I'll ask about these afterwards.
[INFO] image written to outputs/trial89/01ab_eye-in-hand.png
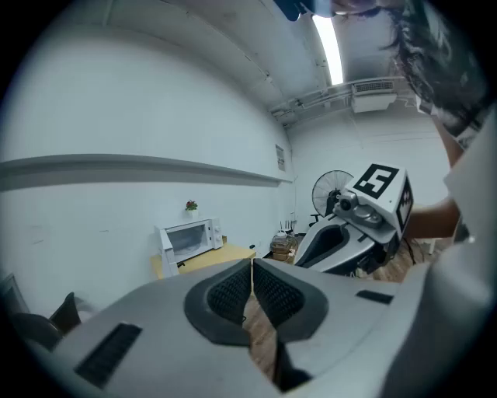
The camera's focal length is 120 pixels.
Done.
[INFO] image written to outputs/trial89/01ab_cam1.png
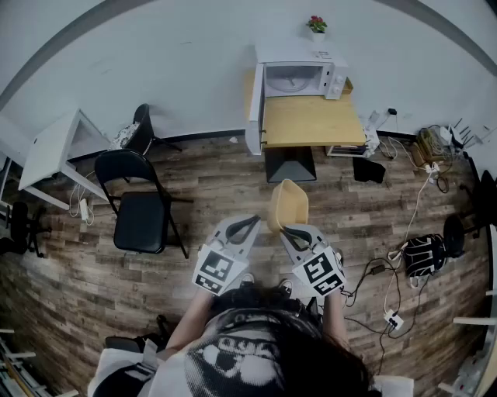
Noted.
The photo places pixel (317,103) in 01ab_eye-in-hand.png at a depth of 6.6ft.
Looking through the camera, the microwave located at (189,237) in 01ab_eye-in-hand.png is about 3.2ft away.
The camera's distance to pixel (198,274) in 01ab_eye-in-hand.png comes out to 0.2ft.
